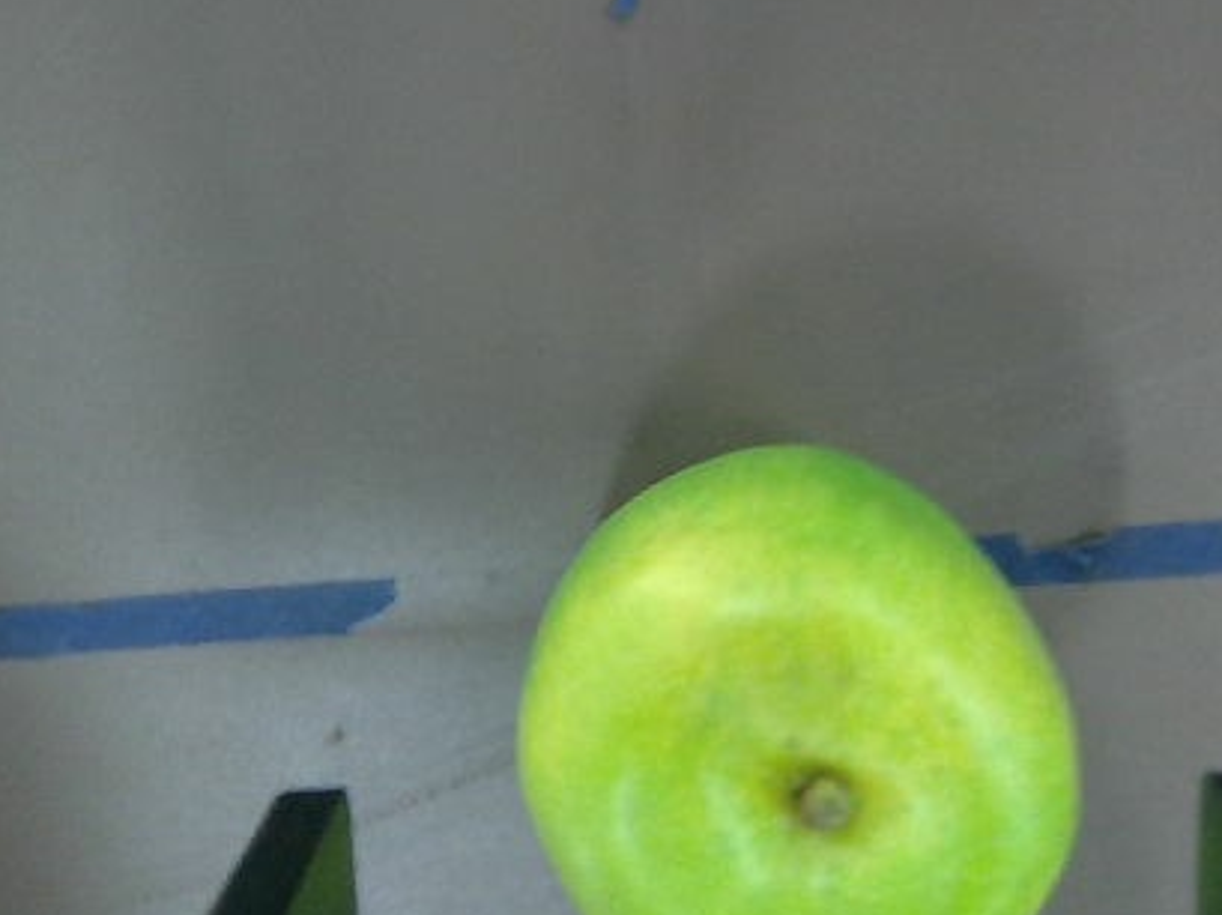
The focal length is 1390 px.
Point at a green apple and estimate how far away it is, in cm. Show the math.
Position in the image: (799, 731)
Edges: (555, 863), (1033, 624)
Span in the image = sqrt((1033 - 555)**2 + (863 - 624)**2) = 534 px
Actual span ~ 7.6 cm
Depth = focal length * actual span / span in the image = 1390 * 7.6 / 534 = 19.8 cm
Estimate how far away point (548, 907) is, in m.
0.244
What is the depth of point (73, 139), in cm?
22.5
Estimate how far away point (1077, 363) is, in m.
0.225
